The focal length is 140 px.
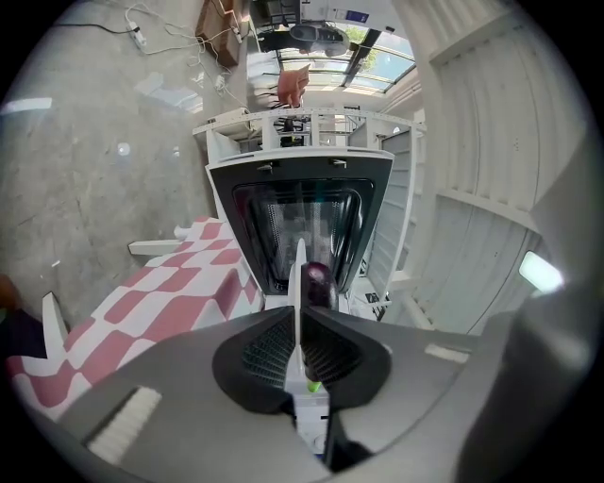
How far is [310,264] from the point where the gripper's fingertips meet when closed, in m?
0.038

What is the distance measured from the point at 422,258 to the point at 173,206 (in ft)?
10.151

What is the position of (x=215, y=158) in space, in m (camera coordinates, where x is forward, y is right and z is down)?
(1.024, -0.709, -0.668)

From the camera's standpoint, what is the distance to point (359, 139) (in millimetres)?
1099

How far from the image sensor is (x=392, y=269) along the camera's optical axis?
1.365 m

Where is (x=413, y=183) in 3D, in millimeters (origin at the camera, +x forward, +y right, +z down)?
(1017, 1023, -477)

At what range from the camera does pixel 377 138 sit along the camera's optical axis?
1.353 m

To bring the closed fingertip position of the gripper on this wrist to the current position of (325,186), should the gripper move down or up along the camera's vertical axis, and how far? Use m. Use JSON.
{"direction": "up", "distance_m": 0.120}

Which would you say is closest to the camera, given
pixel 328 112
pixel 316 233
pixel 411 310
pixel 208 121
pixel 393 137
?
pixel 316 233

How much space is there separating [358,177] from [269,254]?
211 mm

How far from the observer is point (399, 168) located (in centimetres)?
114.7

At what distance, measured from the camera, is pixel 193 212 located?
3.318 feet

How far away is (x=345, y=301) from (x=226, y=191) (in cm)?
39.0

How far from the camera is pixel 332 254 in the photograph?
278 millimetres

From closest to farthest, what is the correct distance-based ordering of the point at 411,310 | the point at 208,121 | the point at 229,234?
the point at 229,234 < the point at 208,121 < the point at 411,310

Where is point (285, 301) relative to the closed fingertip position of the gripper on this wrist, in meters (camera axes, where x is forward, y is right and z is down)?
(0.272, -0.046, 0.130)

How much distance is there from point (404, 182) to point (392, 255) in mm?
757

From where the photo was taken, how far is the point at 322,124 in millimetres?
1290

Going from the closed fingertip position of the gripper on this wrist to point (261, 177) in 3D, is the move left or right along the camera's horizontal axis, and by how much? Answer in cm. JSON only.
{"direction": "left", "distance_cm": 5.4}

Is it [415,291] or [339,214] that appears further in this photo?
[415,291]

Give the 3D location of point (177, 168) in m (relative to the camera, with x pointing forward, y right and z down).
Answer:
(0.775, -0.865, -0.492)

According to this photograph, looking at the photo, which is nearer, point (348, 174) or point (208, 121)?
point (348, 174)

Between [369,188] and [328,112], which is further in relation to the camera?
[328,112]

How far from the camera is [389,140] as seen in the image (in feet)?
4.020

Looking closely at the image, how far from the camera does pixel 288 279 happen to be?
0.352 metres

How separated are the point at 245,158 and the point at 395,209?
1.570m

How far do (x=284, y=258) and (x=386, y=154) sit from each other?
25.3 centimetres
